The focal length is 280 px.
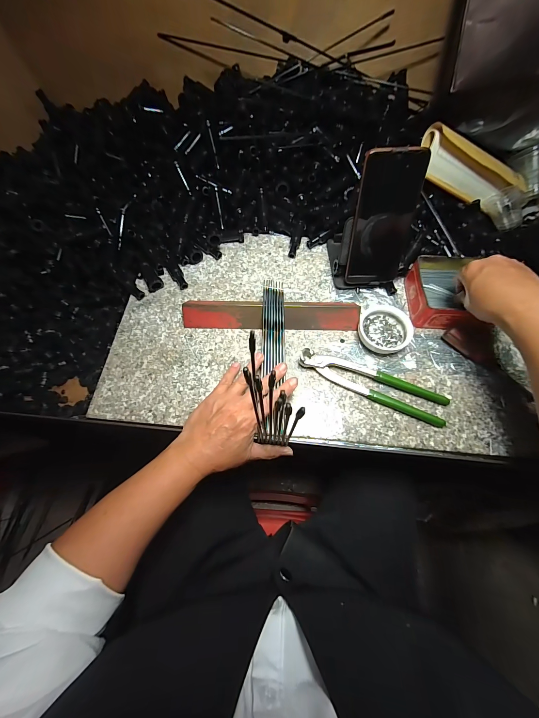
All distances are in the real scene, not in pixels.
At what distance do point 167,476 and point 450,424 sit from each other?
1.155ft

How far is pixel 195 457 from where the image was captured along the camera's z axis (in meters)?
0.311

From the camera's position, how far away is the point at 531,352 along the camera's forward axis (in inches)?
10.95

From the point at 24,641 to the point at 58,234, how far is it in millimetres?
493

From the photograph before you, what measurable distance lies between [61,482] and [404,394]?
54.65 inches

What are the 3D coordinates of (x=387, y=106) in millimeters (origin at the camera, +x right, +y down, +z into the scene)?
(201, -429, 470)

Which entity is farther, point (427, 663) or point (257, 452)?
point (257, 452)

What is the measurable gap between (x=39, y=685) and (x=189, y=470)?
172 mm

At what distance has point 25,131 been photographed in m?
0.538

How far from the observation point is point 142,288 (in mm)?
454

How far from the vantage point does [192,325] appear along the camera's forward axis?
41.7cm

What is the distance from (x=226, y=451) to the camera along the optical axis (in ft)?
1.051

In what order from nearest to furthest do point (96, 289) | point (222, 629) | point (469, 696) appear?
1. point (469, 696)
2. point (222, 629)
3. point (96, 289)

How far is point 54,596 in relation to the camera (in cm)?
23.6

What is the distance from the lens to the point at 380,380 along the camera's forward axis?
379mm

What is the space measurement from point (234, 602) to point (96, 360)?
35.6cm

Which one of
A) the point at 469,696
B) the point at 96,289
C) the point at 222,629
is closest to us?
the point at 469,696

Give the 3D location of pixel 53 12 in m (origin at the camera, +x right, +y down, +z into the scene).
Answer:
(-0.370, -0.593, 0.472)

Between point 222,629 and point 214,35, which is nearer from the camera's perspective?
point 222,629

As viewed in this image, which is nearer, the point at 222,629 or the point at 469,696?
the point at 469,696

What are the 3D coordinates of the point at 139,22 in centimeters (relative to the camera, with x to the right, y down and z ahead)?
(-21.7, -56.2, 46.1)

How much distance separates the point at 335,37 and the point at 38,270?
59.4cm

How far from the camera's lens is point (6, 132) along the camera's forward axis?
19.80 inches
